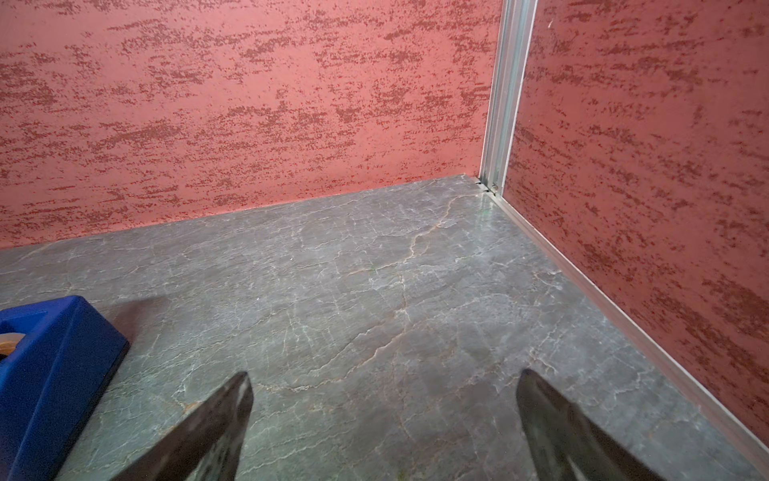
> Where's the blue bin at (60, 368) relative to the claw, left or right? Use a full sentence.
To reach the blue bin, the hand has to go left.
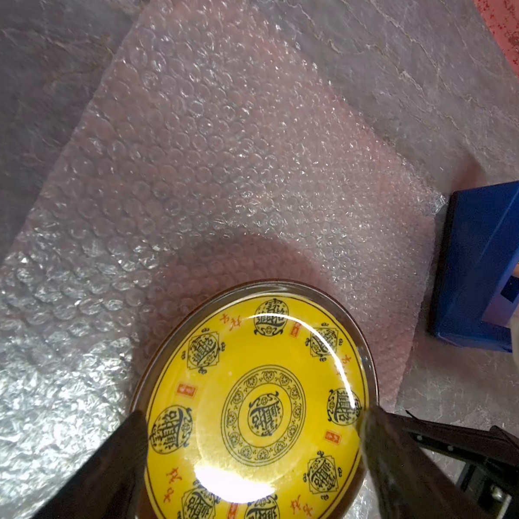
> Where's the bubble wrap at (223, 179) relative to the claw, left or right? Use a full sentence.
To reach the bubble wrap, the hand has to go left.
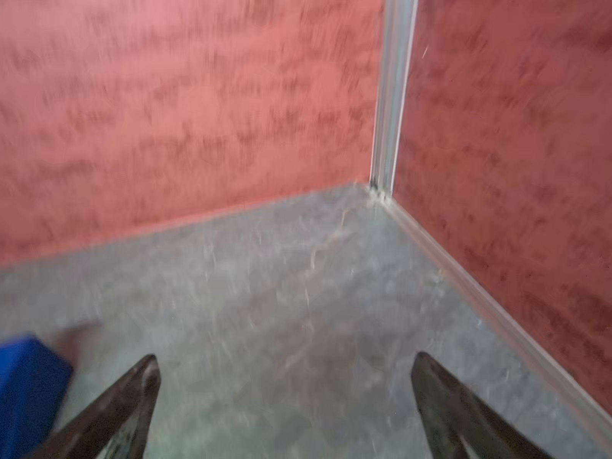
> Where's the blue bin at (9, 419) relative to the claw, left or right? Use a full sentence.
To reach the blue bin, the hand has to go left.
